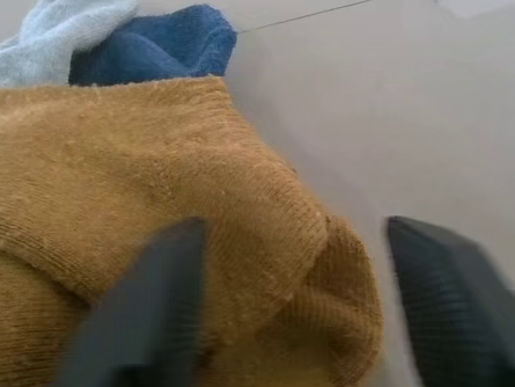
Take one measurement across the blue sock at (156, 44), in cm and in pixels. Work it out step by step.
Actual span: about 6.4 cm
Endpoints: (90, 50), (237, 38)
Span in the image = sqrt((237 - 90)^2 + (50 - 38)^2) = 147 px
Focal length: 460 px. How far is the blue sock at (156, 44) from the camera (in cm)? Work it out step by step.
Depth = focal length * actual span / span in the image = 460 * 6.4 / 147 = 20.0 cm
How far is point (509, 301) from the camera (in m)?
0.069
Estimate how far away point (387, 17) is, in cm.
21.6
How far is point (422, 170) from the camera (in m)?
0.149
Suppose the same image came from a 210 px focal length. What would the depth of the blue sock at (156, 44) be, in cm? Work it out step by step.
Depth = focal length * actual span / span in the image = 210 * 6.4 / 147 = 9.1 cm
